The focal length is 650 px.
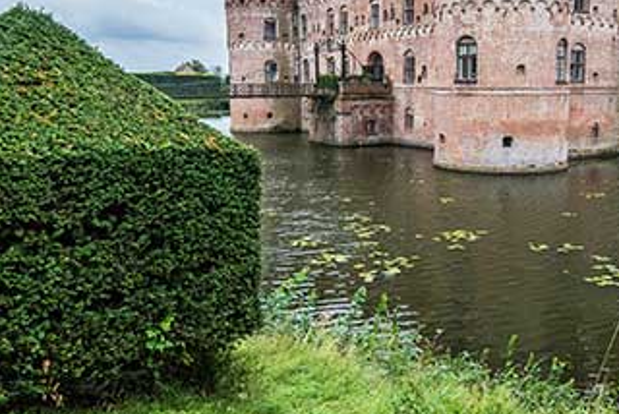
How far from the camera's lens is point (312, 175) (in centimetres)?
2261

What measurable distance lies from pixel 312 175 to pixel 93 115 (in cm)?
1767

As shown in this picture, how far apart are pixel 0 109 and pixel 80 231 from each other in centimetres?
101

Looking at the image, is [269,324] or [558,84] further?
[558,84]

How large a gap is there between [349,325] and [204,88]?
5283cm

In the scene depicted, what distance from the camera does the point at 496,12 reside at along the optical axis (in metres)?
22.2

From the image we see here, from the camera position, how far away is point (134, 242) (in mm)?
4908

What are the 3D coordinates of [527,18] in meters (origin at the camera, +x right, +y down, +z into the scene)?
(7.89, -6.82, 22.02)

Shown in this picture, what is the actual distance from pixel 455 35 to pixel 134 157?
67.4 feet

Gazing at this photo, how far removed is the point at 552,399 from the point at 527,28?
18428mm

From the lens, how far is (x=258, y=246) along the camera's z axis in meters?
5.79

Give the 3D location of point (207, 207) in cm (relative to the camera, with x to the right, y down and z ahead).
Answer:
(-76, -1, 524)

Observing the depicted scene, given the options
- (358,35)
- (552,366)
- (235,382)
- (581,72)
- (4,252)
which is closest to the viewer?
(4,252)

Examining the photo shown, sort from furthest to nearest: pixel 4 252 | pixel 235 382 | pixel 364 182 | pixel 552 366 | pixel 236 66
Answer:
pixel 236 66, pixel 364 182, pixel 552 366, pixel 235 382, pixel 4 252

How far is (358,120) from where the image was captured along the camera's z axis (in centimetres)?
3072

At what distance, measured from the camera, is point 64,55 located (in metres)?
5.58

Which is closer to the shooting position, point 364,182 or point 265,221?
point 265,221

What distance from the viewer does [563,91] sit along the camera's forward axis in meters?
22.9

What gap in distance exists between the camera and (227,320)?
5.50 m

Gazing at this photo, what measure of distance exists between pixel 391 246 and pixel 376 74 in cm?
2163

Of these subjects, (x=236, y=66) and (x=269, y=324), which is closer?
(x=269, y=324)

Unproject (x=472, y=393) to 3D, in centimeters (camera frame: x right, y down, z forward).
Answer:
(148, 164, 567)

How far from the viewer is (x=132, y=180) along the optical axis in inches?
191
